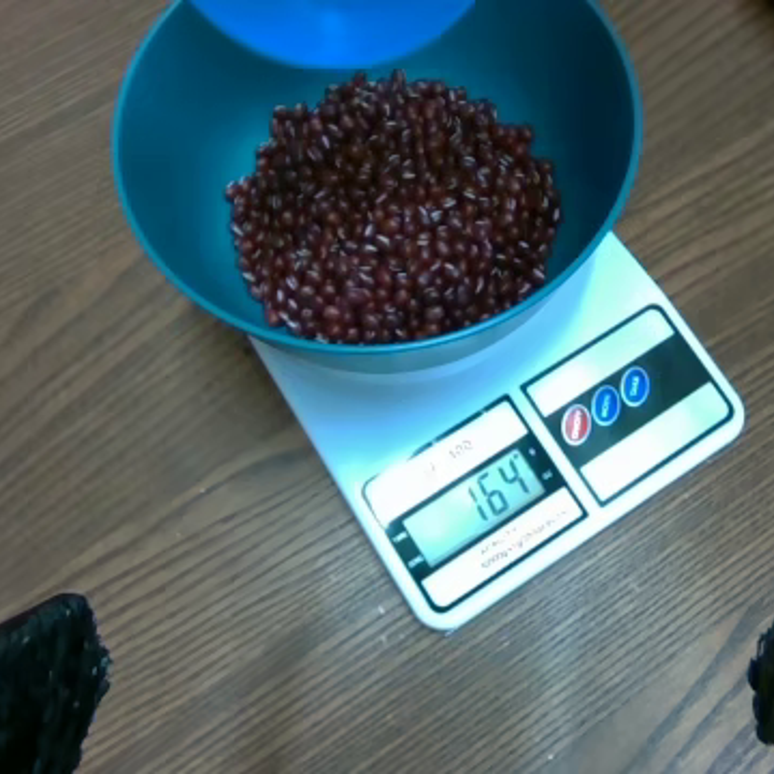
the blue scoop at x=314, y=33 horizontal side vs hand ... left
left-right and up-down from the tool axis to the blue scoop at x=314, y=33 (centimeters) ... left: 5.0, up: 7.7
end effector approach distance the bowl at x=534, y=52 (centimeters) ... 22.2
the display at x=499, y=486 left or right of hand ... right
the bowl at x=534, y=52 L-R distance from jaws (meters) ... right: 0.035
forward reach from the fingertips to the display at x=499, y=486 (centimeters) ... 15.1
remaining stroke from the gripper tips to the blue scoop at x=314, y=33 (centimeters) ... 23.3
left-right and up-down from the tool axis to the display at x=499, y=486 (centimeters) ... right: 2.2, down: 7.8
